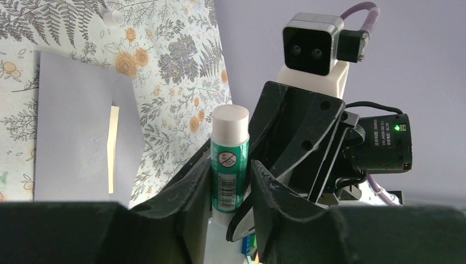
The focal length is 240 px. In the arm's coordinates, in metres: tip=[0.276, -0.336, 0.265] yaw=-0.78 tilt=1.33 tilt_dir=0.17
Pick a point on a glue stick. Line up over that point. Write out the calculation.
Glue stick: pixel (230, 115)
Where the gripper would land: (12, 154)
Gap right in the picture ≈ -0.036 m (as if seen from straight overhead; perspective puts the point's pixel right of the landing spot)
Gap up in the picture ≈ 0.026 m
Picture right, in the arm's axes = (cos(yaw), sin(yaw)) = (cos(-0.78), sin(-0.78)) = (0.711, -0.703)
Picture up, in the arm's axes = (-sin(yaw), cos(yaw)) = (0.703, 0.711)
Move = gap right × picture right + gap up × picture up = -0.036 × (0.711, -0.703) + 0.026 × (0.703, 0.711) = (-0.007, 0.044) m
New position = tip + move = (0.276, -0.336) + (-0.007, 0.044) = (0.269, -0.292) m
Distance to move = √((-0.007)² + 0.044²) = 0.045 m
Lined up before moving (within 0.02 m)? 0.045 ≥ 0.02, so no
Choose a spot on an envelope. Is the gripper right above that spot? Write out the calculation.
Envelope: pixel (81, 88)
Where the gripper would land: (12, 154)
Gap right in the picture ≈ 0.069 m
Gap up in the picture ≈ 0.085 m
Picture right, in the arm's axes = (cos(yaw), sin(yaw)) = (cos(-0.78), sin(-0.78)) = (0.711, -0.703)
Picture up, in the arm's axes = (-sin(yaw), cos(yaw)) = (0.703, 0.711)
Move = gap right × picture right + gap up × picture up = 0.069 × (0.711, -0.703) + 0.085 × (0.703, 0.711) = (0.109, 0.012) m
New position = tip + move = (0.276, -0.336) + (0.109, 0.012) = (0.385, -0.324) m
Distance to move = √(0.109² + 0.012²) = 0.110 m
Lined up (within 0.02 m)? 0.110 ≥ 0.02, so no
